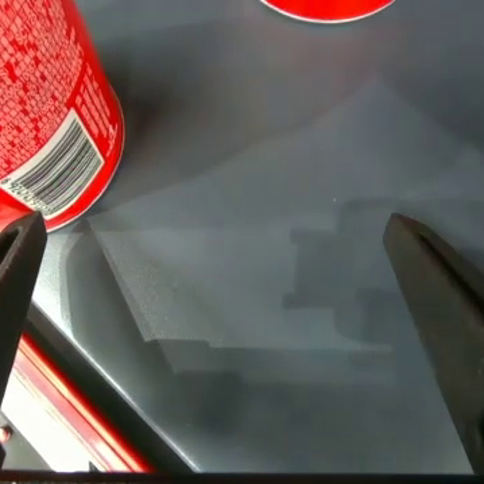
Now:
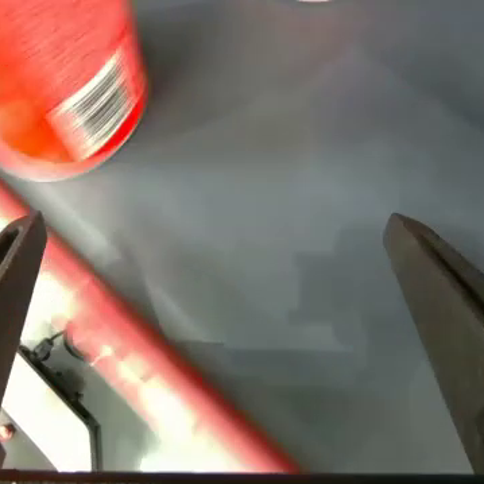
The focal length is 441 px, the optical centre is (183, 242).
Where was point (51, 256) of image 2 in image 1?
hidden
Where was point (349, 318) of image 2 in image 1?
[362, 438]
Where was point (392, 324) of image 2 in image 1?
[415, 446]
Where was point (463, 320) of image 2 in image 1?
on the gripper
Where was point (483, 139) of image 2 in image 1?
out of view
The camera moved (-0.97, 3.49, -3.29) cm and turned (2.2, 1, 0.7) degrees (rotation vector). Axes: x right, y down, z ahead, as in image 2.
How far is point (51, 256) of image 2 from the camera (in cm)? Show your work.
Same point in image 1: hidden, so can't triangulate
Depth ≈ 17.7 cm
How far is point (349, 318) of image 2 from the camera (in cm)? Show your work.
Same point in image 1: (362, 438)
Lens distortion: small
Corrected for the turn = (362, 438) rotated by (-2.2, -1, -0.7) degrees = (359, 455)
Disparity in y = 455 − 318 = 137 px
Pixels from centre = 455 − 242 = 213 px
Depth = (focal length × move down − pixels from centre × move ahead) / disparity = (441 × 3.49 − 213 × (-3.29)) / 137 = (1539.09 − (-700.77)) / 137 = 2239.86 / 137 = 16.3 cm
